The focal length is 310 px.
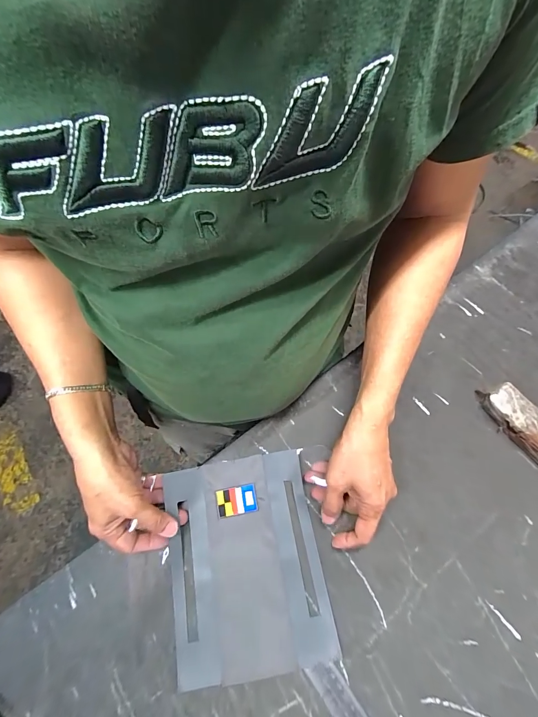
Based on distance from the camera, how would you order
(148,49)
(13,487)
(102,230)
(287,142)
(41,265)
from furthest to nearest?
(13,487) > (41,265) > (102,230) > (287,142) > (148,49)

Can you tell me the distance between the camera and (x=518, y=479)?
1.305 ft

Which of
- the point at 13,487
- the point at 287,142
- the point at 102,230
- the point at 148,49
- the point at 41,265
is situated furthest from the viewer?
the point at 13,487

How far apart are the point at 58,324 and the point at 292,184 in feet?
0.944

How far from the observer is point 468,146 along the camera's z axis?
230 mm

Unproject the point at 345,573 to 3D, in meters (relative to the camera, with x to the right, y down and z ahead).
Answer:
(0.090, 0.254, 0.368)

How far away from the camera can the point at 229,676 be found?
33.5cm

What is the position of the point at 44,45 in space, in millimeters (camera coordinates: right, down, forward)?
(-85, -118, 117)

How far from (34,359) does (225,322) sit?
22.3 cm

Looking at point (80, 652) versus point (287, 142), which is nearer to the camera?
point (287, 142)

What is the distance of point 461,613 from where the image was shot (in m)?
0.350

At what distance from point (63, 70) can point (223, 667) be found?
0.501 metres

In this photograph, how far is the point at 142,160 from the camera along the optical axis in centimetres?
15.5

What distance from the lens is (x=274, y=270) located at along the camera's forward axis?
218 mm

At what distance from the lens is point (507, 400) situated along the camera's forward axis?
1.333 feet

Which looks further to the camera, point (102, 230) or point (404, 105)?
point (102, 230)

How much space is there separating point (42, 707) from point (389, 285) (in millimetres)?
591

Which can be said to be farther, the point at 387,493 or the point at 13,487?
the point at 13,487

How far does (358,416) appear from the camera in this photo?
0.341 metres

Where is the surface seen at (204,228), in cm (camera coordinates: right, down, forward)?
(-3.8, -7.7, 18.5)

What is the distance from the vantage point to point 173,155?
159 mm

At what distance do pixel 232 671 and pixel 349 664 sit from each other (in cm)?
12.7

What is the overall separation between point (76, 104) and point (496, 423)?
20.48 inches
